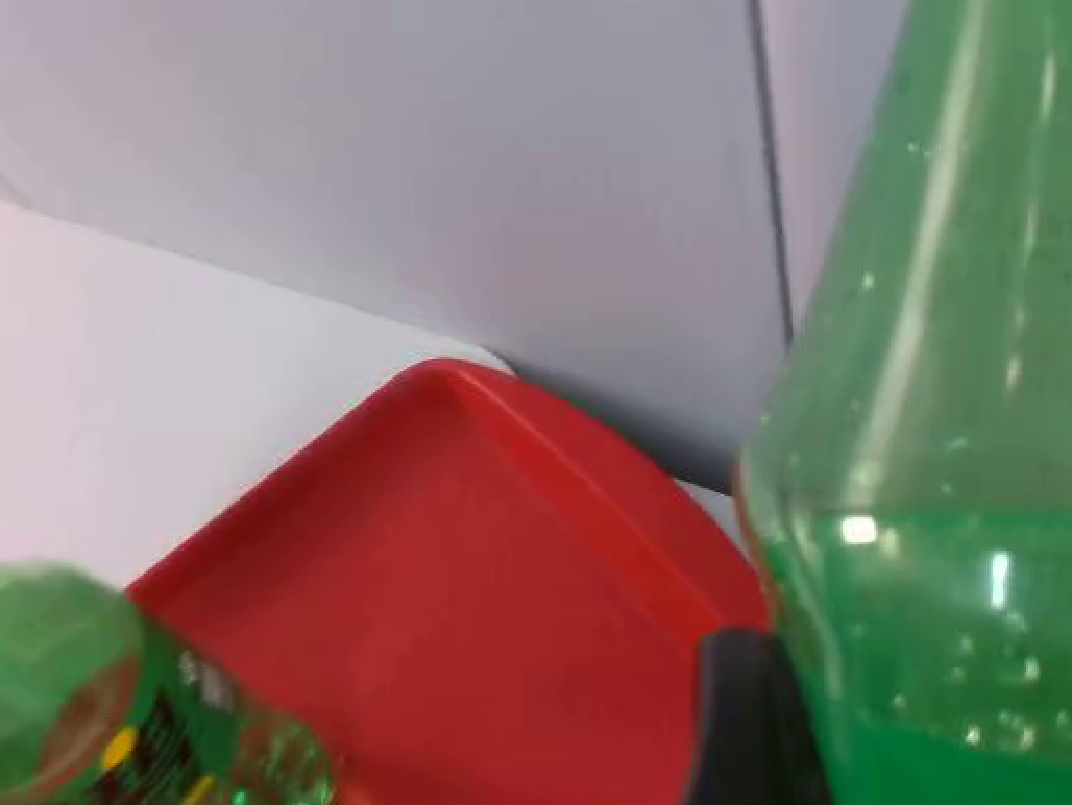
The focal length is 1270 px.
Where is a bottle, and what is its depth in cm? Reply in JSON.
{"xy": [44, 703], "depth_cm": 31.4}
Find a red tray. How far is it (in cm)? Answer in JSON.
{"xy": [476, 589], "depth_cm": 47.8}
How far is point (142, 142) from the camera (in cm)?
49.3
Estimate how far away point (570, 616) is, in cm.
46.3
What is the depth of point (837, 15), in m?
0.257
